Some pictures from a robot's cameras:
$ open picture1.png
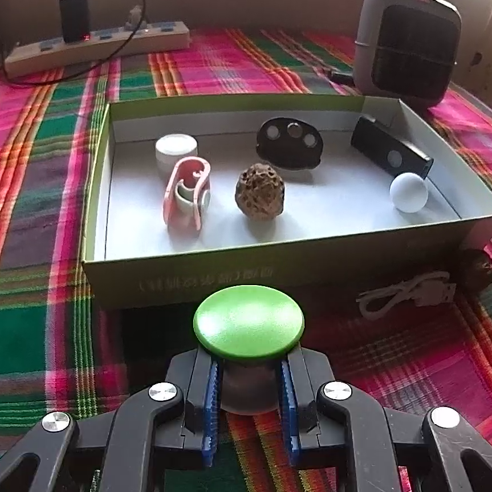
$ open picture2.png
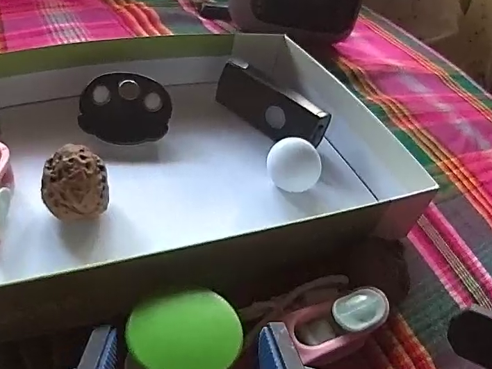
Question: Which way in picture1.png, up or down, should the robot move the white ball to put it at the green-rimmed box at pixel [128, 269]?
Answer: down

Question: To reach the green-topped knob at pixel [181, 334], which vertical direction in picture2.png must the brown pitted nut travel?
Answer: down

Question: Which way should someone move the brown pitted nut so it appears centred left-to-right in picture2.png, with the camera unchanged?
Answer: right

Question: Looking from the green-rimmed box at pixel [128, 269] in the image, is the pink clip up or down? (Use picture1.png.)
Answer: up

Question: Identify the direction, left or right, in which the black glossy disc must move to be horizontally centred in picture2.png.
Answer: right

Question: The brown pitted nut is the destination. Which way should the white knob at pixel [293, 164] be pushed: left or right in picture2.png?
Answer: left

